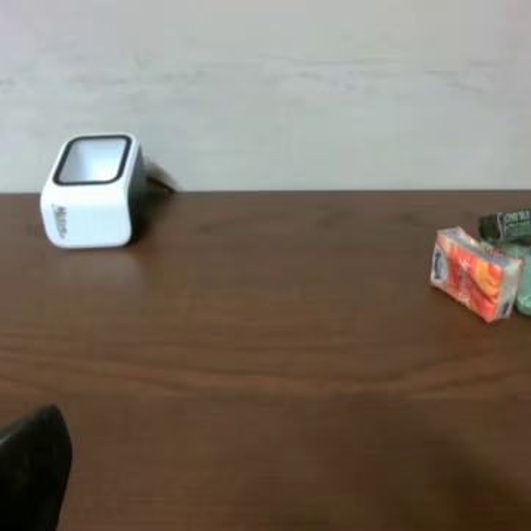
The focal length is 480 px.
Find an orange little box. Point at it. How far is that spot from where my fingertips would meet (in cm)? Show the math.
Where the fingertips would meet: pixel (299, 439), depth ≈ 9.5 cm
Orange little box: pixel (474, 272), depth ≈ 36.8 cm
Forward = object depth - fingertip depth = 36.8 - 9.5 = 27.3 cm
Right of the fingertips ≈ 13.4 cm
Down from the fingertips ≈ -2.8 cm
Straight-line distance = sqrt(forward^2 + right^2 + down^2) = sqrt(27.3^2 + 13.4^2 + (-2.8)^2) = 30.5 cm
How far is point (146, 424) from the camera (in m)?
0.30
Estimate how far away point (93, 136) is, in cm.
53.7
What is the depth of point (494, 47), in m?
0.52
